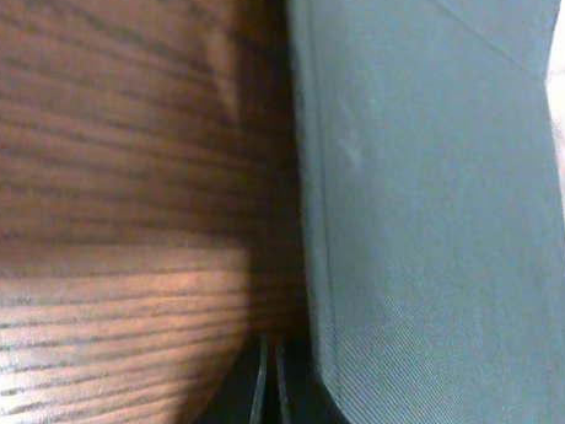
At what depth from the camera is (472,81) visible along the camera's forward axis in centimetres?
17.0

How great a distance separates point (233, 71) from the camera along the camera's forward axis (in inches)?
4.16

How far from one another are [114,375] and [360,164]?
0.092 m

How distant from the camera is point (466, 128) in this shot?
6.49 inches

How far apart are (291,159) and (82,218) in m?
0.065

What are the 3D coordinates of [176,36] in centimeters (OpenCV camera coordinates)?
(-2.5, -4.1, 9.2)

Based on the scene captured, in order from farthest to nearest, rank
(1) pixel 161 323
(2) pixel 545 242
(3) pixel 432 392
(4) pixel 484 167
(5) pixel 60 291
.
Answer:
(2) pixel 545 242 → (4) pixel 484 167 → (3) pixel 432 392 → (1) pixel 161 323 → (5) pixel 60 291

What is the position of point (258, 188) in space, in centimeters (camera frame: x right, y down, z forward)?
(-0.8, -0.7, 12.3)

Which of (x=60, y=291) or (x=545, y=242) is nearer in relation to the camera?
(x=60, y=291)

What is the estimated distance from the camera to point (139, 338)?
4.30 inches

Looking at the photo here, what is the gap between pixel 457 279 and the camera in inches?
5.97

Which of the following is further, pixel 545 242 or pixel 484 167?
pixel 545 242

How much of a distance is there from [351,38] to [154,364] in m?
0.113

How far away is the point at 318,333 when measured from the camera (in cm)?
10.4

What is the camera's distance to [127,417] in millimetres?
114

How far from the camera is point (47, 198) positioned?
0.274 ft

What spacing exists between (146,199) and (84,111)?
25 mm

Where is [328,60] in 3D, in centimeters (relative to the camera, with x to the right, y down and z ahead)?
(1.3, -4.3, 11.4)

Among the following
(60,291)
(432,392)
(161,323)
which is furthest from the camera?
(432,392)

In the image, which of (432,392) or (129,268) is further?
(432,392)

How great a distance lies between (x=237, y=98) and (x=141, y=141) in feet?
0.096

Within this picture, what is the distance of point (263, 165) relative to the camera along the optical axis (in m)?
0.122
